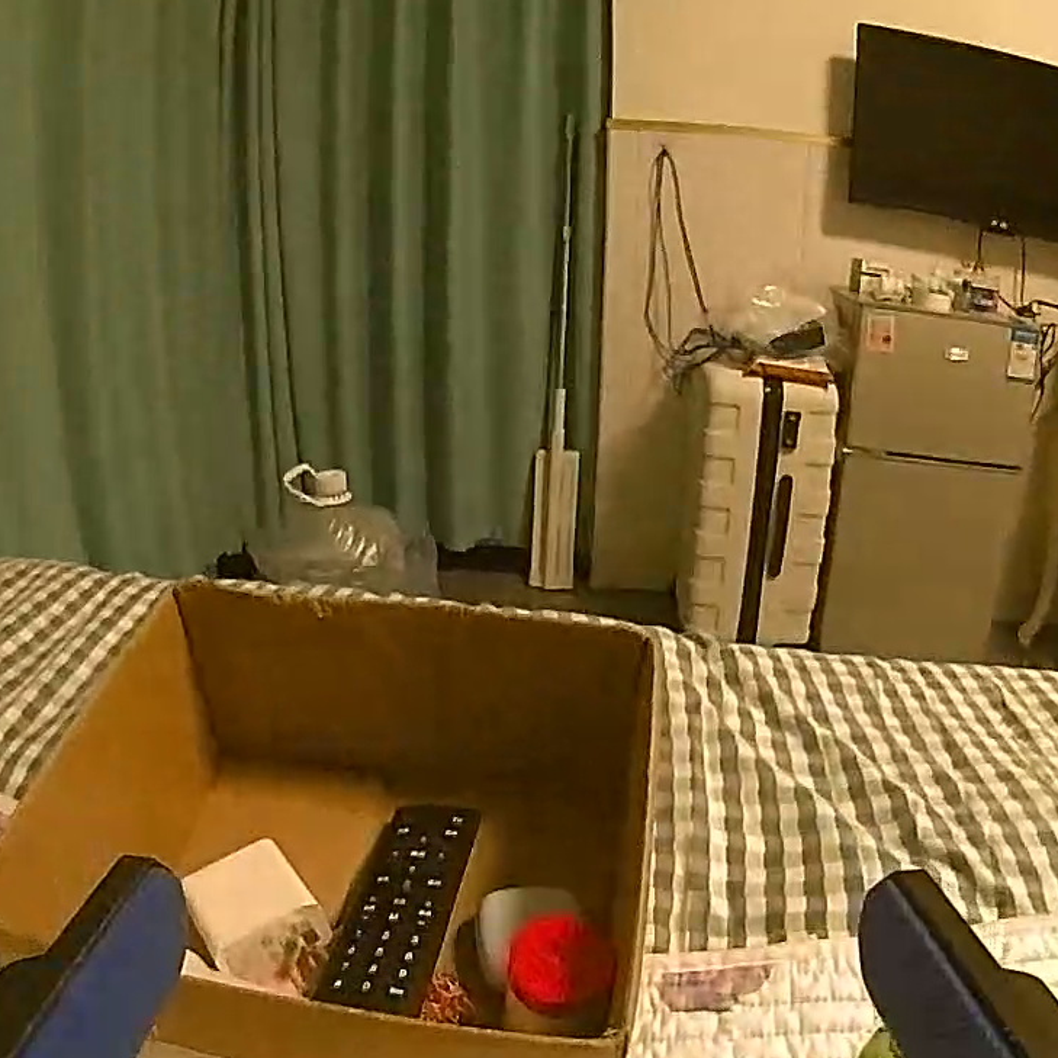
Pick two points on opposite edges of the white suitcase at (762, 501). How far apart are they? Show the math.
Real span ≈ 28.1 cm
Edges: (693, 495), (829, 508)
Span in pixels = √((829 - 693)² + (508 - 495)²) = 137 px
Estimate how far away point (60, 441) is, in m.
1.488
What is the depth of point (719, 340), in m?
1.916
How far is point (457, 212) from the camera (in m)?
2.015
